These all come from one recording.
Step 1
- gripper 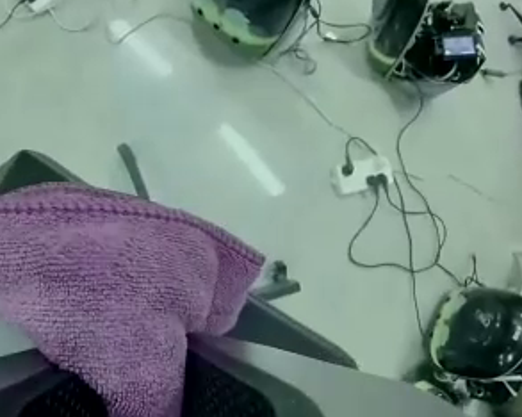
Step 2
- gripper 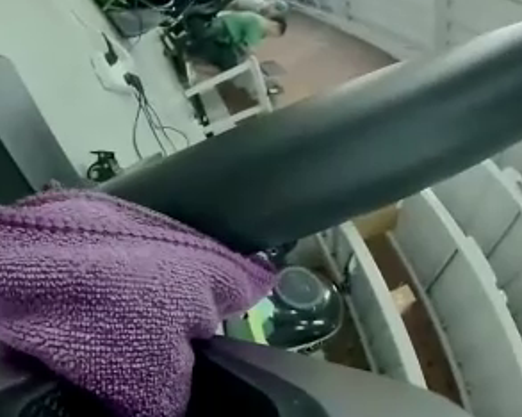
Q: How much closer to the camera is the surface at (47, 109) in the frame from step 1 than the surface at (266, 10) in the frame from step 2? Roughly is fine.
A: 1.90 m
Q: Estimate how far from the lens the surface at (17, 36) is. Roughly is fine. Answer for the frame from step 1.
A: about 0.55 m
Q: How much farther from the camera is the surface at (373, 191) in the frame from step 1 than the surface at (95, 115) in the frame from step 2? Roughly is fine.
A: 0.51 m
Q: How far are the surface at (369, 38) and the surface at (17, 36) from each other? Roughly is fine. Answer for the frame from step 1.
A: about 1.24 m
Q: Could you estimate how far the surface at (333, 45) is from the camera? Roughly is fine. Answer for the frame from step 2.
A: about 3.65 m
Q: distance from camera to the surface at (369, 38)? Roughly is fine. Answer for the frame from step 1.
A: about 0.92 m
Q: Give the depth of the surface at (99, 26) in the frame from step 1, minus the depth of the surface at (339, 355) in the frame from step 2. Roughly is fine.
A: -0.90 m
